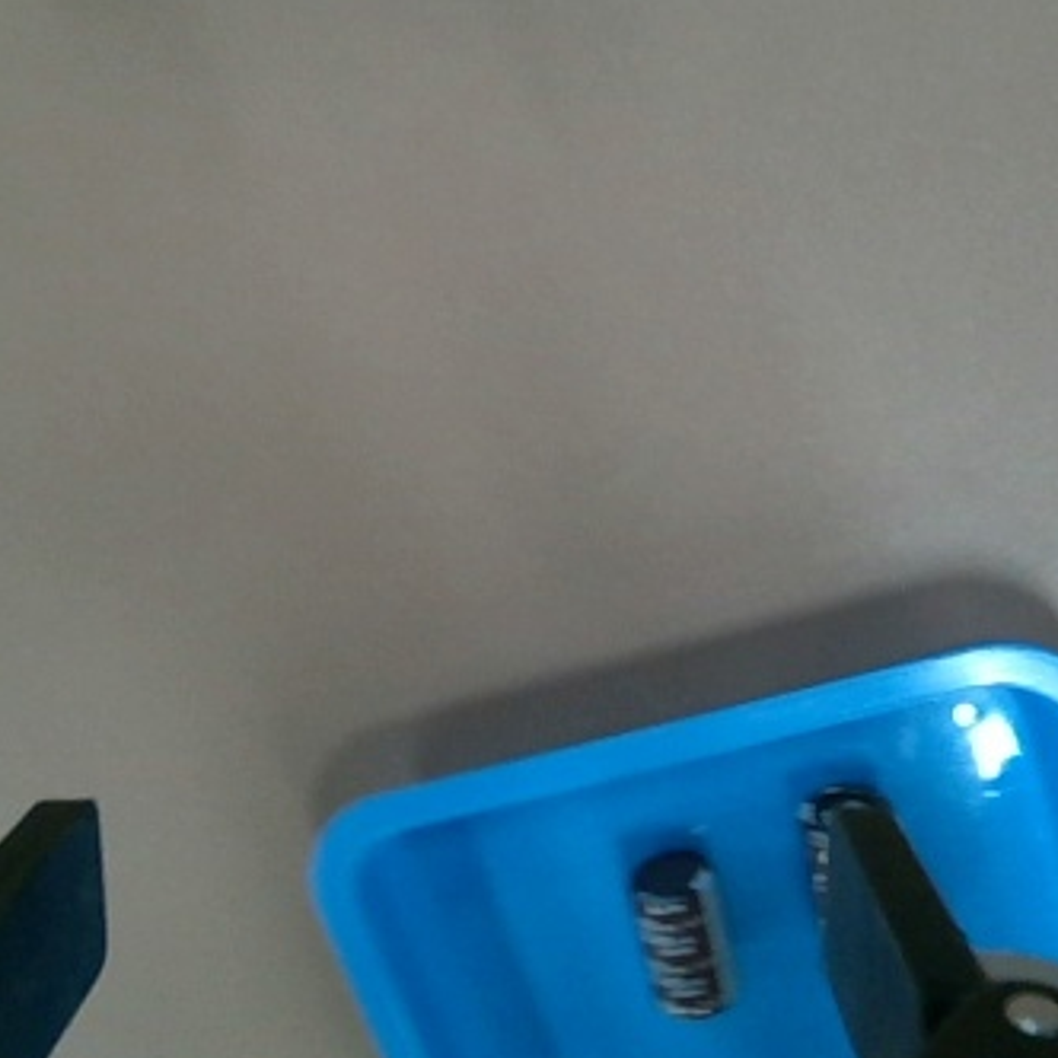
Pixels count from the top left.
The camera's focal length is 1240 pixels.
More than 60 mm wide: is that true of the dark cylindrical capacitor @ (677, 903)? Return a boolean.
false
